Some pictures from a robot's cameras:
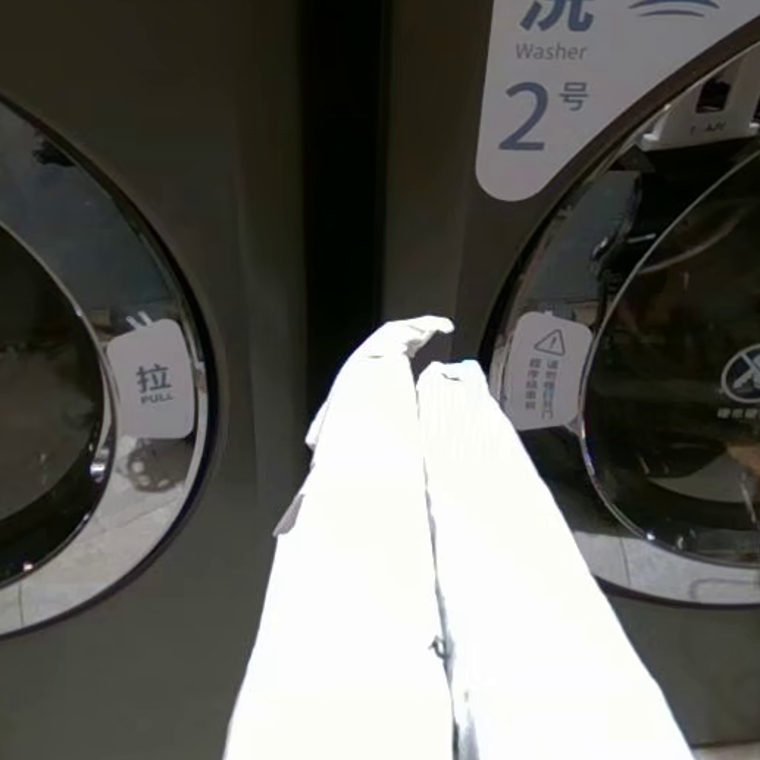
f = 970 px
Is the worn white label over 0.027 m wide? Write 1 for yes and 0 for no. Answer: 1
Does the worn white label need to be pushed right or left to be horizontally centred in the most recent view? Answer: Right
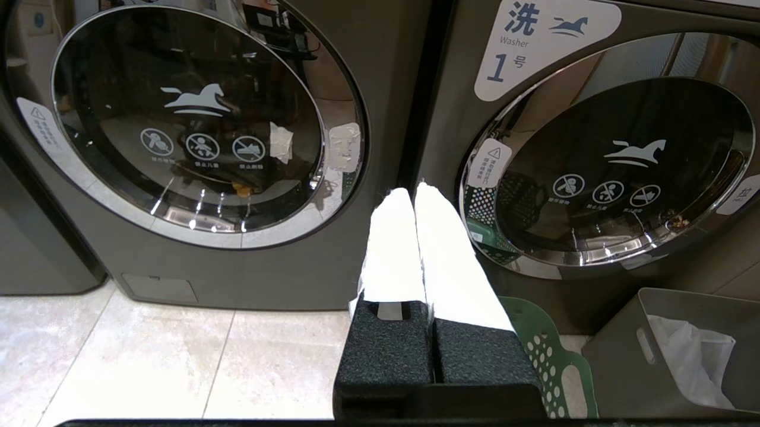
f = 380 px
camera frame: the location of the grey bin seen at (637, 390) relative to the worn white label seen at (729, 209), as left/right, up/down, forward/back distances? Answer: Left 0.071 m; down 0.401 m; forward 0.145 m
